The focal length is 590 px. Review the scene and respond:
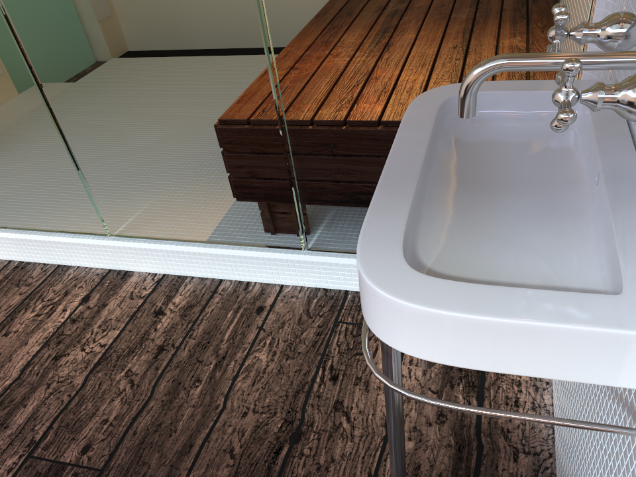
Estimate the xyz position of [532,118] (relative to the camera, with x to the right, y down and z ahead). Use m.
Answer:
(0.37, -0.21, 1.02)

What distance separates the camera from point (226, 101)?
1513mm

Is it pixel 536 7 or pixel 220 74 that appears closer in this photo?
pixel 536 7

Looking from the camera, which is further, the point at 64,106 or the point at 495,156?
the point at 64,106

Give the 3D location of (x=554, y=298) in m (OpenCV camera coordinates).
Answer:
(0.24, 0.06, 0.58)

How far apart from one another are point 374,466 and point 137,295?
39.0 inches

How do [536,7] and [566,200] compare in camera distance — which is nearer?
[566,200]

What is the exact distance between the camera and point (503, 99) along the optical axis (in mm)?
1030

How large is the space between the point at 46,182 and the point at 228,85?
30.9 inches

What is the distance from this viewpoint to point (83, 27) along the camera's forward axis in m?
1.48

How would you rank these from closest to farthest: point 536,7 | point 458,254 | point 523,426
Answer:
point 458,254 → point 536,7 → point 523,426

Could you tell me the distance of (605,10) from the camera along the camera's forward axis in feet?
3.76

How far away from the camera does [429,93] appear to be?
105 centimetres

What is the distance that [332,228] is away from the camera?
67.0 inches

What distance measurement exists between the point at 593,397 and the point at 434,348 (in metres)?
0.48

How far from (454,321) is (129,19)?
1204 millimetres

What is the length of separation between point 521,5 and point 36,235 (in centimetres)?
170

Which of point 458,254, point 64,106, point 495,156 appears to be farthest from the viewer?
point 64,106

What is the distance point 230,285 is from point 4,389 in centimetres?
71

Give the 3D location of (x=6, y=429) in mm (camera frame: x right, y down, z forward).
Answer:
(-816, 502, 1526)

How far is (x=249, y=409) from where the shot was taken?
58.8 inches

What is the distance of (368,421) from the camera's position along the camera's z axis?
4.68 ft

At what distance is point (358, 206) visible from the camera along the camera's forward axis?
1.62 m
